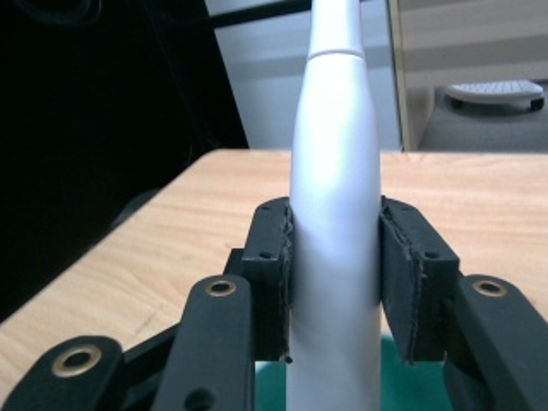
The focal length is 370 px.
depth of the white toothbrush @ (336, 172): 9 cm
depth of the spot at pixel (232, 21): 113 cm
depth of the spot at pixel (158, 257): 38 cm
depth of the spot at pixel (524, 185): 31 cm
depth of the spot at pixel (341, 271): 9 cm
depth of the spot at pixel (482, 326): 6 cm
